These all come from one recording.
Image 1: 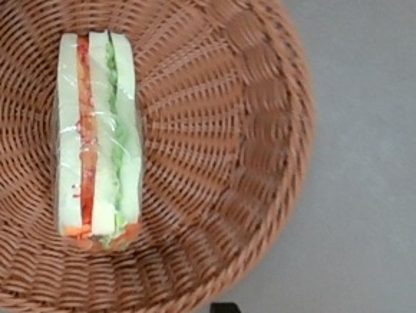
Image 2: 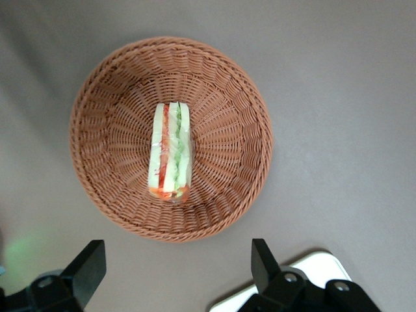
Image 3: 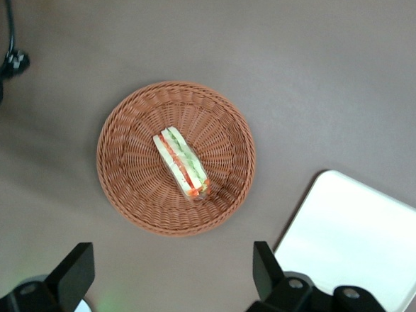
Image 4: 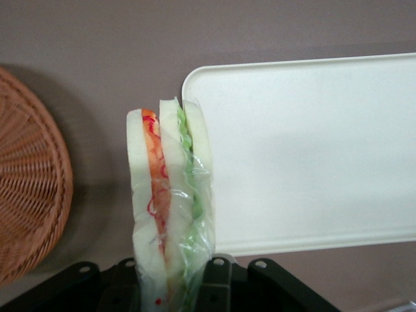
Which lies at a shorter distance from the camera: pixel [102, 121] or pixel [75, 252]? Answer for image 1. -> That's pixel [102, 121].
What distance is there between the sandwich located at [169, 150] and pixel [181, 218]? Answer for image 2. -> Approximately 148 mm.
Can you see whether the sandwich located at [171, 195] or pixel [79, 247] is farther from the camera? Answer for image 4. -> Pixel [79, 247] is the more distant one.
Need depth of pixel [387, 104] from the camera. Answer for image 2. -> Its depth is about 372 mm.
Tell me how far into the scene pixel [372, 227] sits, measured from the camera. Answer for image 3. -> Looks like 625 mm.
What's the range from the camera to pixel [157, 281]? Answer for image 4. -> About 104 mm.
